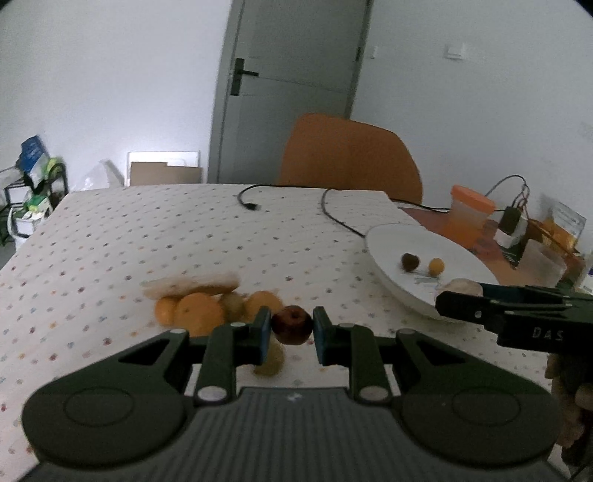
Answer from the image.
Using depth, how far is pixel (122, 44) from pixel (345, 283) (millimetres)? Number only.
Answer:
1748
Which is the closer of the two, pixel (345, 283) or pixel (383, 175)?
Answer:
pixel (345, 283)
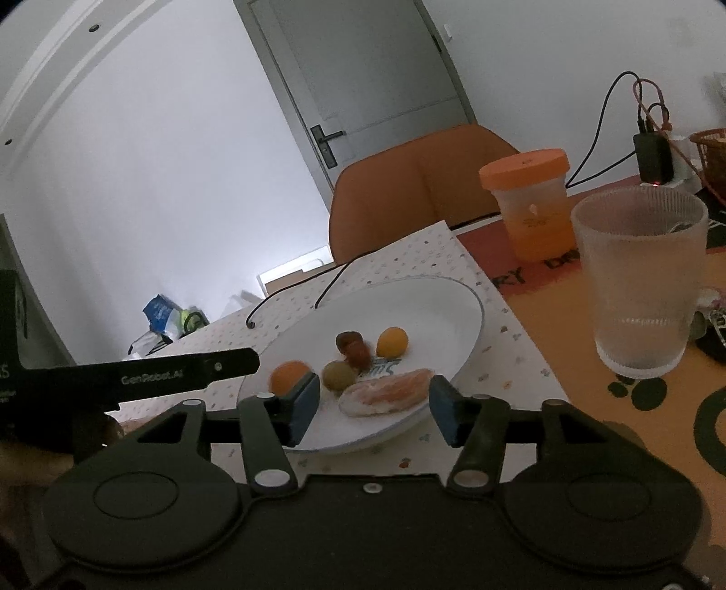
Using depth, how far is pixel (177, 305) from pixel (467, 104) (millimetres)? Number only.
Answer:
2044
Which is the closer of the two, pixel (167, 237) or pixel (484, 67)?
Answer:
pixel (484, 67)
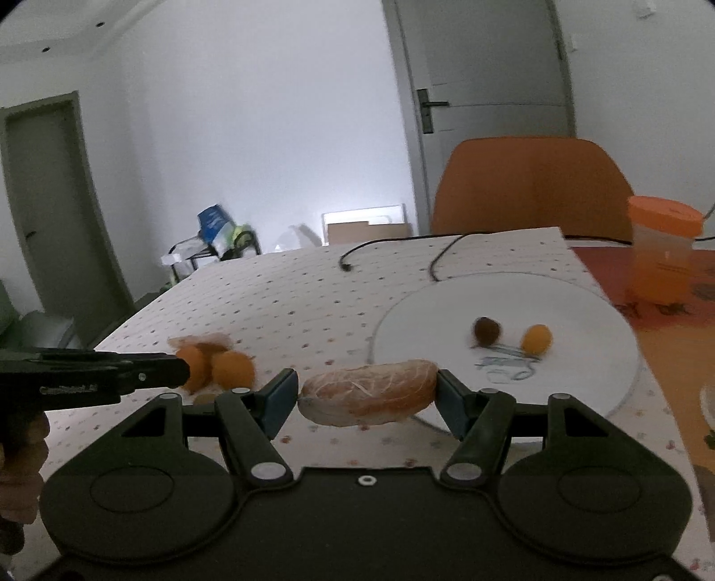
Using depth, how far is pixel (380, 93) from pixel (265, 18) (millimetres)? Number only.
Answer:
859
Which is the closer of the two, pixel (102, 216) or pixel (380, 93)?
Answer:
pixel (380, 93)
